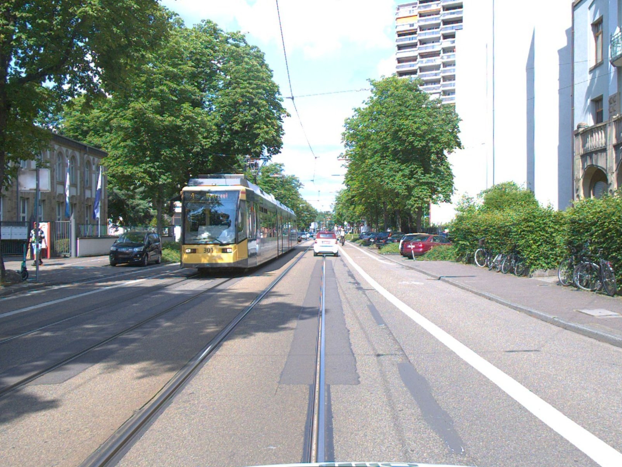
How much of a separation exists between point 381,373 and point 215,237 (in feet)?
49.1

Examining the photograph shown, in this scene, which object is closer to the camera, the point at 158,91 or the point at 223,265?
the point at 223,265

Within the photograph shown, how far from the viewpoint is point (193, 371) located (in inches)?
277

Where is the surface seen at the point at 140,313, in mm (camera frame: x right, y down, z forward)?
(-3357, 1492, 12509)

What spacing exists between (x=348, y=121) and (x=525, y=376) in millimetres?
52575

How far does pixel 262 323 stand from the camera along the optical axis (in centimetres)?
1066

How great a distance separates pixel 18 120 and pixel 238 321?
11.2 metres

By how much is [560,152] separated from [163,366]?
1360 inches

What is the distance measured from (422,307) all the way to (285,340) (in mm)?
4839

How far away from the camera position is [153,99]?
114ft

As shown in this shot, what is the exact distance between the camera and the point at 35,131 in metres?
19.3

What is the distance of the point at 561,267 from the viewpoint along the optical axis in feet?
54.8

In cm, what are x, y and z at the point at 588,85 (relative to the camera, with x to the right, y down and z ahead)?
(1325, -673, 2948)

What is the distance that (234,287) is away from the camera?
17807 millimetres

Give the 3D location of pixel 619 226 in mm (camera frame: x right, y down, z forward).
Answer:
(6625, -146, 13226)

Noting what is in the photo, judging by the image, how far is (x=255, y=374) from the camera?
22.6ft

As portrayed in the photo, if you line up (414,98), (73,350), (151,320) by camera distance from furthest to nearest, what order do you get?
1. (414,98)
2. (151,320)
3. (73,350)

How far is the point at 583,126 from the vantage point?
29942 millimetres

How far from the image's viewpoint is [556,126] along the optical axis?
1461 inches

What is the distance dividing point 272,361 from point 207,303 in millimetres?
6687

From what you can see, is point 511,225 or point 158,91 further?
point 158,91

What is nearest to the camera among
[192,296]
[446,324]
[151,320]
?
[446,324]

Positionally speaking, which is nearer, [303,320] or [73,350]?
[73,350]
